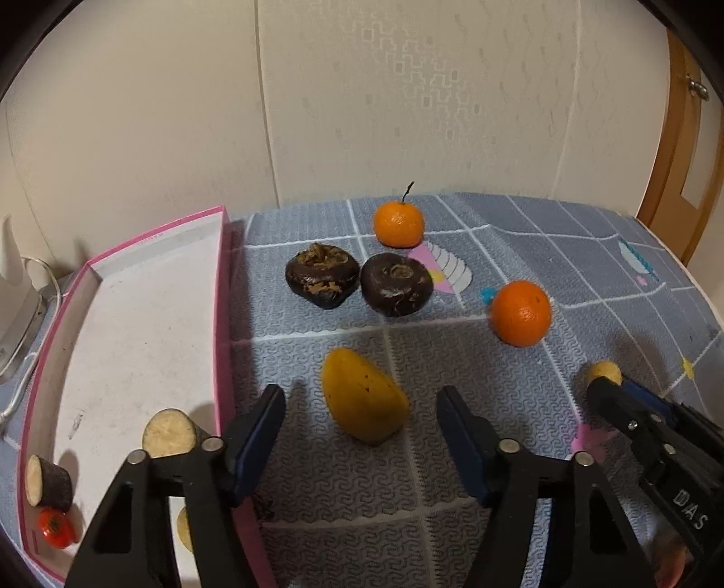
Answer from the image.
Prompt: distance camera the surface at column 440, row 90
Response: 21.1 cm

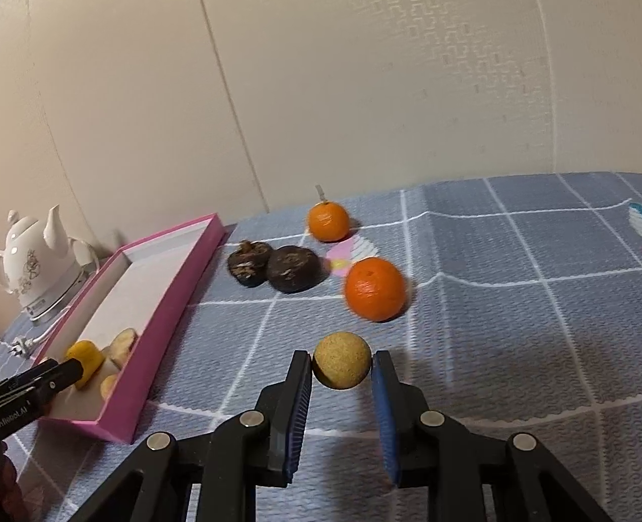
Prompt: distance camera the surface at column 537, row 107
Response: 27.1 cm

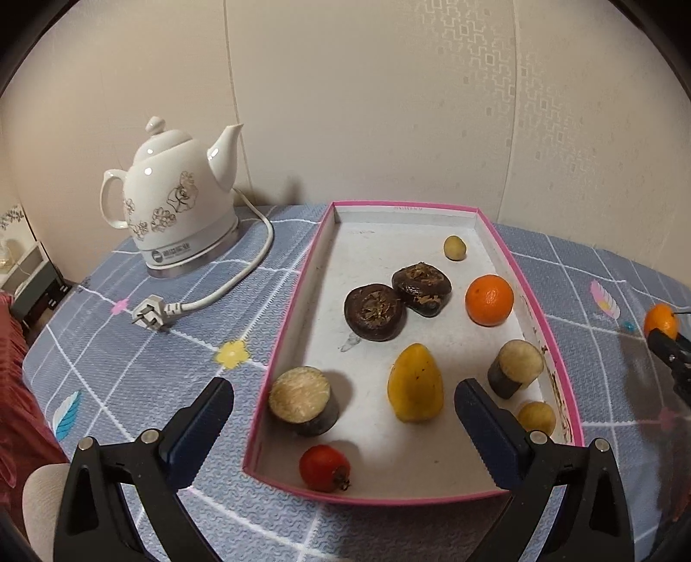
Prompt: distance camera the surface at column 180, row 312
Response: 20.5 cm

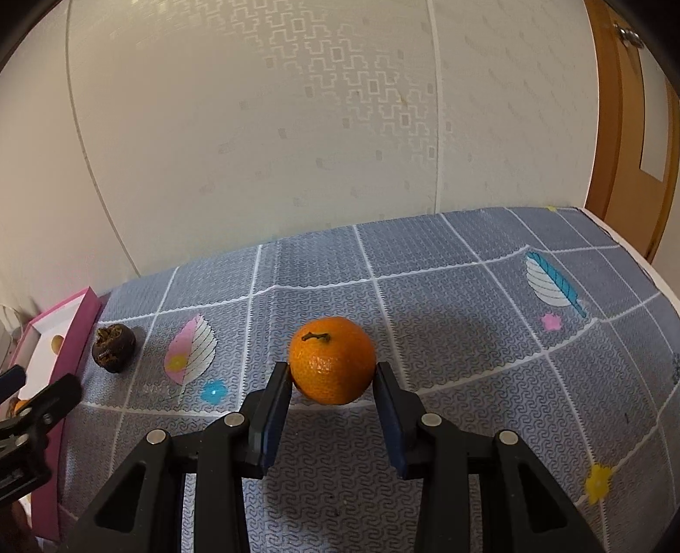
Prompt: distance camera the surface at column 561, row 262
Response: 20.8 cm

